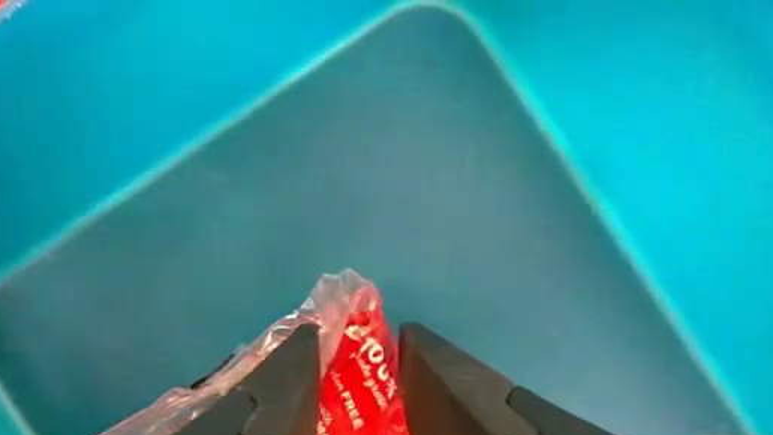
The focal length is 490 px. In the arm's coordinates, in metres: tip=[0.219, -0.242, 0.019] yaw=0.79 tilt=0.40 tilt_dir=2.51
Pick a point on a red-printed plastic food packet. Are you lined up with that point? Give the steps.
Red-printed plastic food packet: pixel (361, 381)
Spot straight below the gripper: (371, 349)
Gap right in the picture: about -0.001 m
Gap up in the picture: about -0.007 m
Picture right, in the arm's axes = (cos(yaw), sin(yaw)) = (cos(0.79), sin(0.79)) = (0.704, 0.710)
Picture up, in the arm's axes = (-sin(yaw), cos(yaw)) = (-0.710, 0.704)
Move = gap right * picture right + gap up * picture up = -0.001 * (0.704, 0.710) + (-0.007) * (-0.710, 0.704) = (0.004, -0.006) m
New position = tip + move = (0.219, -0.242) + (0.004, -0.006) = (0.223, -0.248) m
Length of the move = sqrt(0.004^2 + (-0.006)^2) = 0.007 m
Lined up (within 0.02 m)? 0.007 < 0.02, so yes
